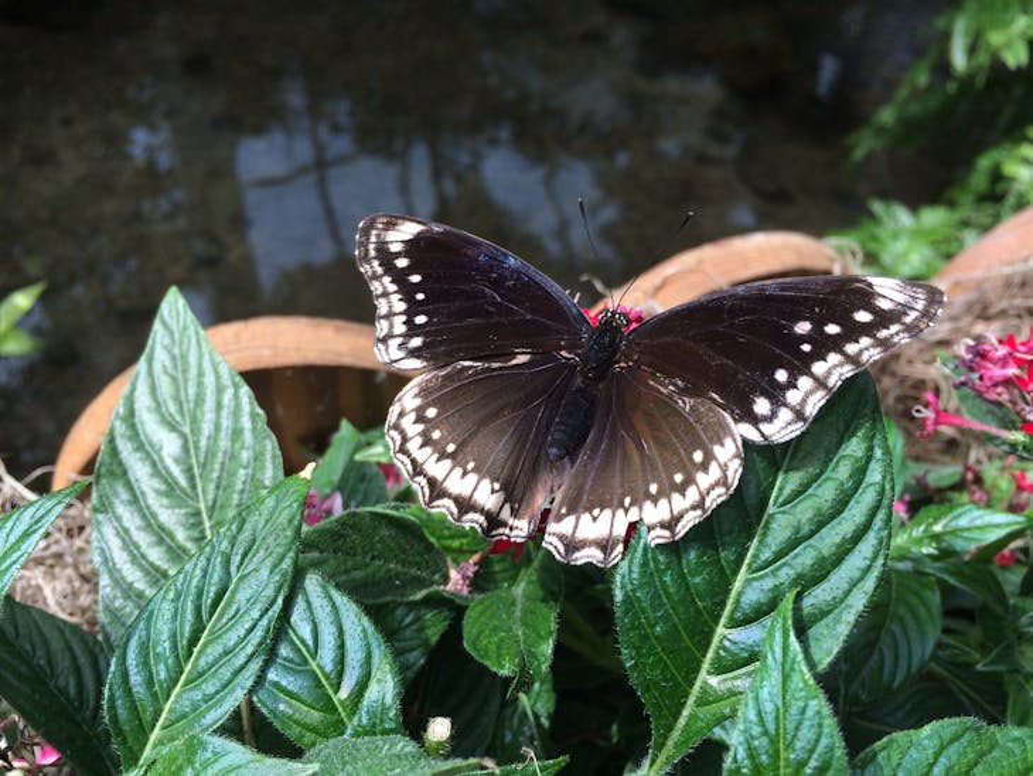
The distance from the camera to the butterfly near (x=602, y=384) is 24 centimeters.
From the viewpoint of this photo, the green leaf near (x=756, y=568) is 22 centimeters away.
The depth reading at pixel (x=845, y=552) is 21 centimeters.
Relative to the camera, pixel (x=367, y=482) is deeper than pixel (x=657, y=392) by 4 centimeters.
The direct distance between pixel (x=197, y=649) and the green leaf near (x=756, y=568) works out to 8 centimeters.
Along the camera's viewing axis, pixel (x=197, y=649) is 22 centimeters out.
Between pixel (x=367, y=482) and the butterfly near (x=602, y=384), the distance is 5 centimeters.
